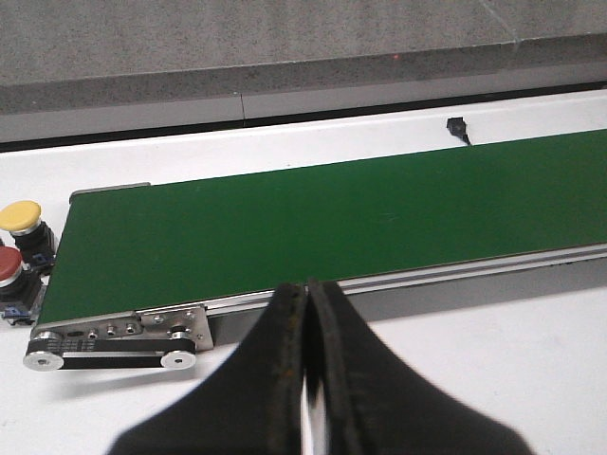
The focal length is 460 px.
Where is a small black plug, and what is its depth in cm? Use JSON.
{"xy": [458, 125], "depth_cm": 62.5}
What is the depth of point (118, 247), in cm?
41.5
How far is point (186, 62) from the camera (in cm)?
59.5
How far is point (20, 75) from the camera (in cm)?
57.9
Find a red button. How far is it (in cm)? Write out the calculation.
Pixel: (10, 269)
Edge pixels: (11, 247), (11, 280)
Apparent span = 280 - 247 = 33 px
Actual span: about 2.9 cm
Distance = focal length * actual span / apparent span = 460 * 2.9 / 33 = 40.4 cm
